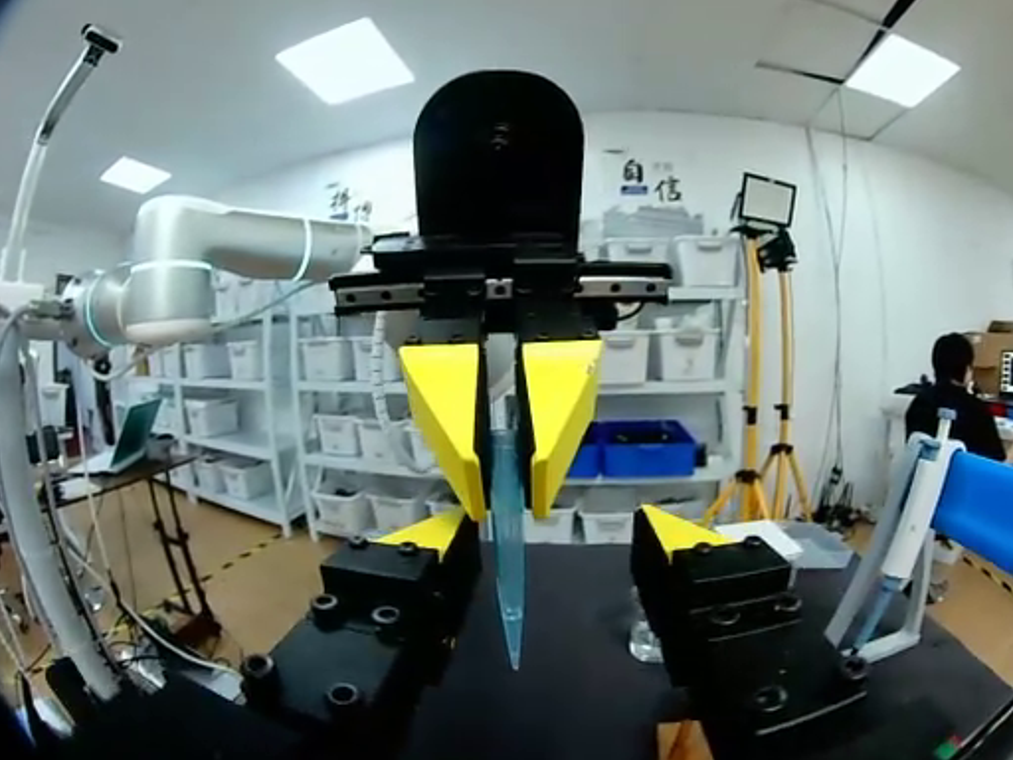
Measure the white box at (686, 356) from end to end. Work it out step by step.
True span ≈ 23.8 cm
Endpoints: (685, 380), (688, 326)
Span in pixels = √((688 - 685)² + (380 - 326)²) = 54 px
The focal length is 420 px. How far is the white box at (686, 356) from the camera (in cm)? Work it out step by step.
Distance = focal length · true span / span in pixels = 420 · 23.8 / 54 = 185.1 cm
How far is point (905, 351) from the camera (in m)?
2.131
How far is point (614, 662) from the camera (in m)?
0.384
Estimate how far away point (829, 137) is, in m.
2.176
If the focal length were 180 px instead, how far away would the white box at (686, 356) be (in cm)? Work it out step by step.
Distance = focal length · true span / span in pixels = 180 · 23.8 / 54 = 79.3 cm
